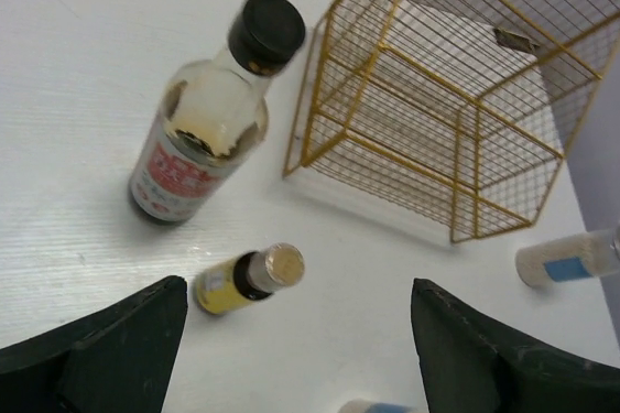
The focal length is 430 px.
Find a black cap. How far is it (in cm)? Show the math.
Location: (268, 32)
Edges: (244, 66), (288, 1)
Apparent span = sqrt((288 - 244)**2 + (66 - 1)**2) = 78 px
Actual span ~ 3.5 cm
Depth = focal length * actual span / apparent span = 430 * 3.5 / 78 = 19.3 cm
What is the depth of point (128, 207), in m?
0.38
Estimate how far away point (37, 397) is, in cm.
7.0
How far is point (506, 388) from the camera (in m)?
0.08
